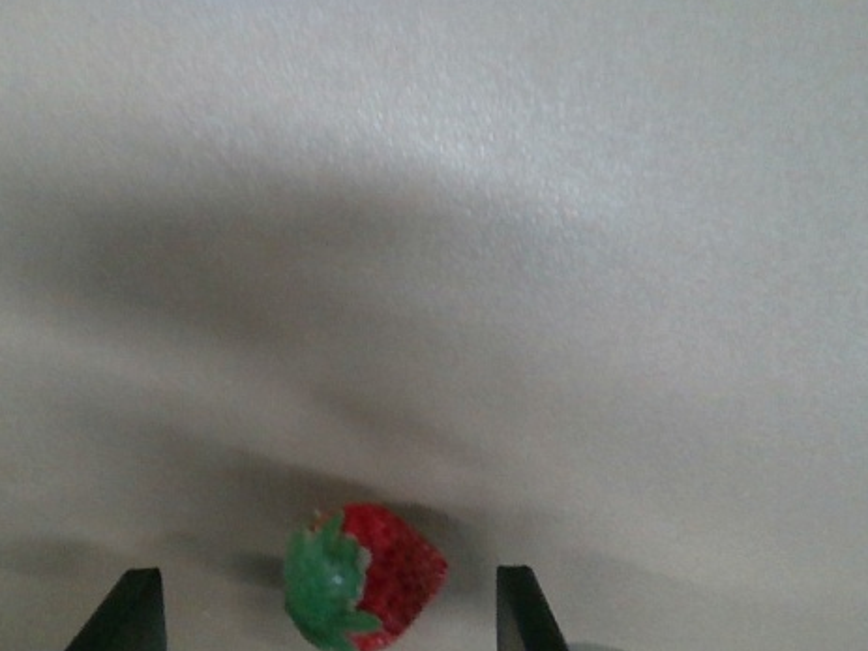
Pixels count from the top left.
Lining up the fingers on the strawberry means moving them 0.007 m right and 0.010 m up.
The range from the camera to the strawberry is 0.149 m.
